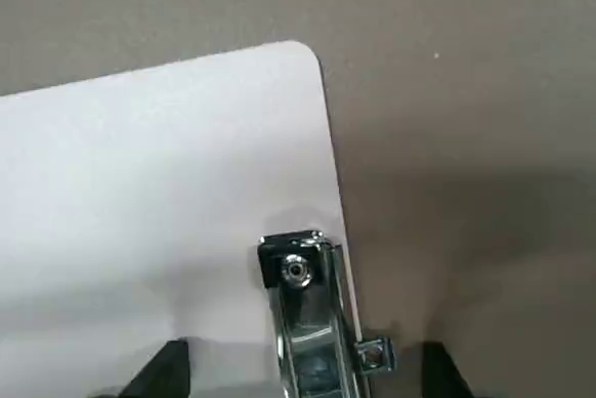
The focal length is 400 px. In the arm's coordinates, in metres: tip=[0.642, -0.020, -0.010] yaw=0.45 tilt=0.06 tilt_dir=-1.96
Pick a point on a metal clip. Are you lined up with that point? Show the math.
Metal clip: pixel (317, 346)
Spot straight below the gripper: (308, 348)
Error right in the image ≈ 0.006 m
Error up in the image ≈ 0.013 m
Image right, in the arm's axes = (cos(yaw), sin(yaw)) = (cos(0.45), sin(0.45)) = (0.900, 0.435)
Image up, in the arm's axes = (-sin(yaw), cos(yaw)) = (-0.435, 0.900)
Move = error right × image right + error up × image up = 0.006 × (0.900, 0.435) + 0.013 × (-0.435, 0.900) = (0.000, 0.014) m
Goal = tip + move = (0.642, -0.020) + (0.000, 0.014) = (0.642, -0.006) m
Distance to move = √(0.000² + 0.014²) = 0.014 m
Lined up (within 0.02 m)? 0.014 < 0.02, so yes
